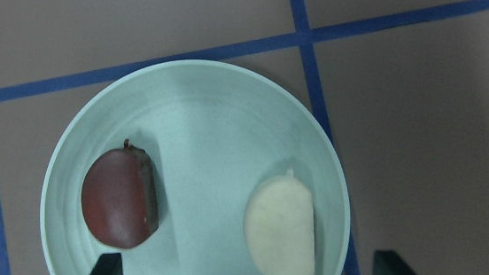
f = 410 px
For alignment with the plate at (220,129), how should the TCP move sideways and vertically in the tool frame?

0.3 in to the left and 1.3 in up

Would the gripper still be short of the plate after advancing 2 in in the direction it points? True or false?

true

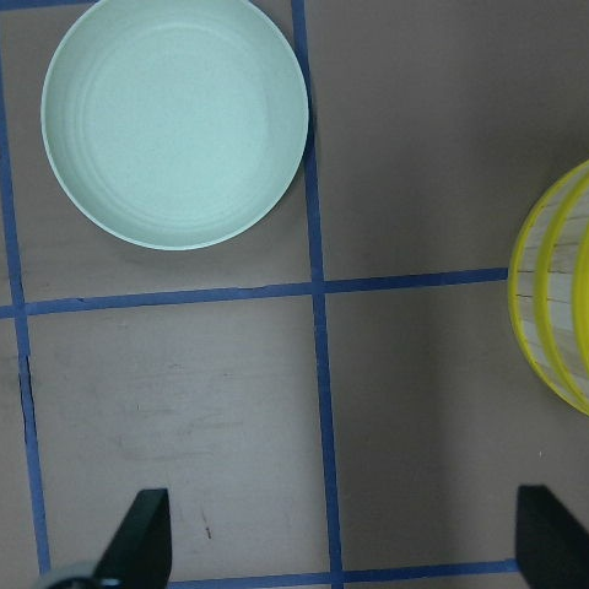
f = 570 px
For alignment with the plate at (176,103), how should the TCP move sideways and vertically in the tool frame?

4.2 in to the left and 7.0 in up

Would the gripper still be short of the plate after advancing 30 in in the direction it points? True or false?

false

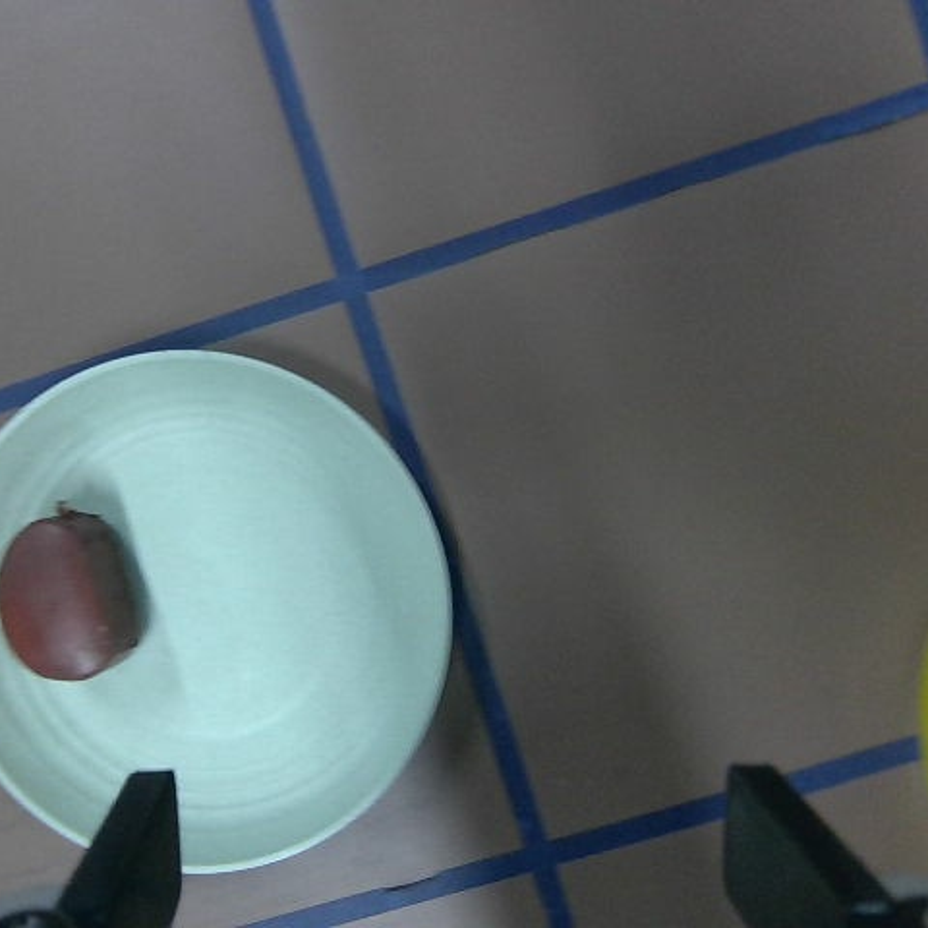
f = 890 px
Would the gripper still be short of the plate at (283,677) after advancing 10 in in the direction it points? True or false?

false

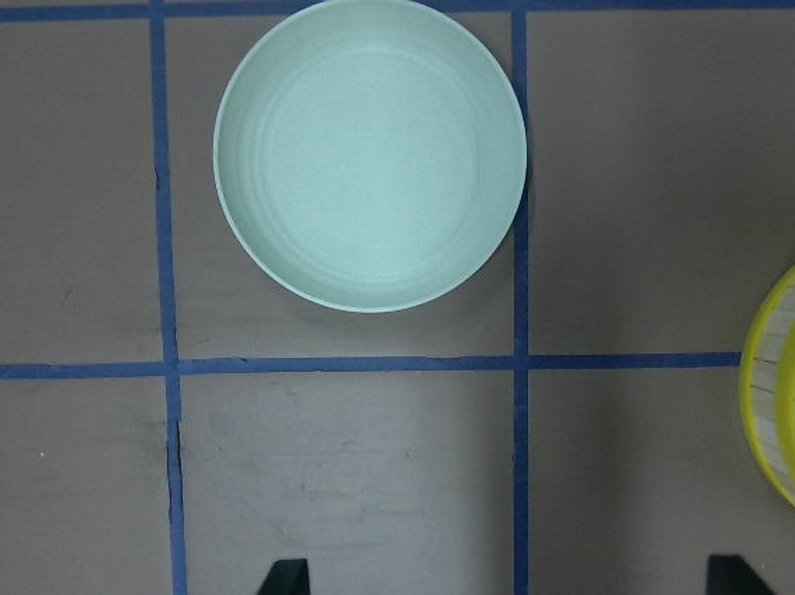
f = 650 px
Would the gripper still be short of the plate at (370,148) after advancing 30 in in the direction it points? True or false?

false

